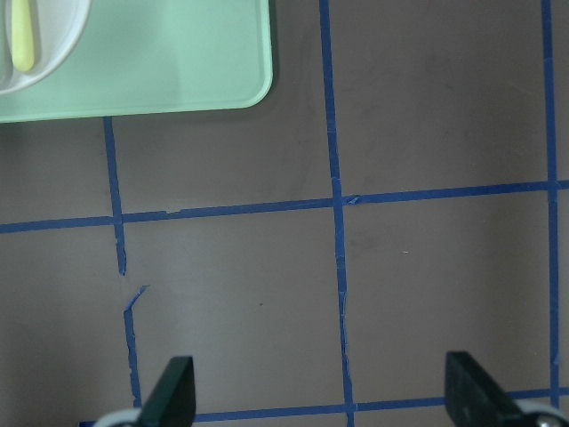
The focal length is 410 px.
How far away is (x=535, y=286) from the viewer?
0.465 metres

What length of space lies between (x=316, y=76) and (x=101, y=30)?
0.766 ft

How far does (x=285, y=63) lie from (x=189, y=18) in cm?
11.2

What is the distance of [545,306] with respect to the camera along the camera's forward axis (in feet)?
1.533

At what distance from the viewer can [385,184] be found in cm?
45.4

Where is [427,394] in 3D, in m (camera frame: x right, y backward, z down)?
(0.164, -0.478, 0.208)

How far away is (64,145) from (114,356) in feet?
0.802

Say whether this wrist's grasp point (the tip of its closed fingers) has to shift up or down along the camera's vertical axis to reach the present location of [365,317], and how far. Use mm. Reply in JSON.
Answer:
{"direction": "down", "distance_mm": 58}

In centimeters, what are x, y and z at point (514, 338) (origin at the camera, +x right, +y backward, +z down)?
(26.2, -47.1, 14.2)

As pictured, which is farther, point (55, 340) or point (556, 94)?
point (55, 340)

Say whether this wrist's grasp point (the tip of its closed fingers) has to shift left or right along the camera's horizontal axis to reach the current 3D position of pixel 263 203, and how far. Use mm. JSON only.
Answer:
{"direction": "left", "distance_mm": 37}

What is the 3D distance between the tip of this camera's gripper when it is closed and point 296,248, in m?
0.302

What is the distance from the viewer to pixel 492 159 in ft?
1.480

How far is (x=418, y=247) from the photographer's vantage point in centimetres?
46.1

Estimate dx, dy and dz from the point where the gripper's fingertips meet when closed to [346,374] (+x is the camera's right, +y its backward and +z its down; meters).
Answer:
(0.058, -0.316, 0.126)

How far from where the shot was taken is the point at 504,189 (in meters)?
0.454

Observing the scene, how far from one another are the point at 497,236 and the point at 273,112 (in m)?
0.284

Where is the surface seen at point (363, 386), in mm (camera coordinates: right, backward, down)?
(90, -477, 199)

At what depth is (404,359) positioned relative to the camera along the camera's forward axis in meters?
0.474

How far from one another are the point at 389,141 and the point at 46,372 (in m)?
0.472

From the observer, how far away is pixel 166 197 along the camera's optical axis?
45.7 centimetres

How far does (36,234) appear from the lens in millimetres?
462

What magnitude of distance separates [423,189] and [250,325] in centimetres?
24.7
